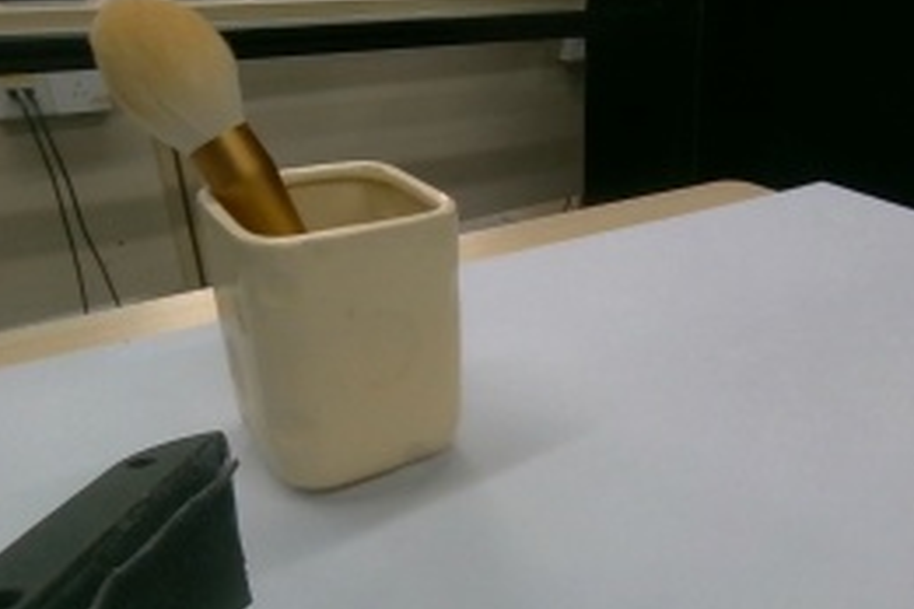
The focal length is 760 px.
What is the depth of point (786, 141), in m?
1.375
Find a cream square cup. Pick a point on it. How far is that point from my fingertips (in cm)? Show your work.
Where the fingertips would meet: at (573, 463), depth ≈ 11.4 cm
Cream square cup: at (334, 299), depth ≈ 26.3 cm
Ahead = object depth - fingertip depth = 26.3 - 11.4 = 14.9 cm
Right of the fingertips ≈ -7.0 cm
Down from the fingertips ≈ -4.7 cm
Distance = sqrt(ahead^2 + right^2 + down^2) = sqrt(14.9^2 + (-7.0)^2 + (-4.7)^2) = 17.1 cm
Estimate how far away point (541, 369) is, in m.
0.399
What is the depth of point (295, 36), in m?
1.054
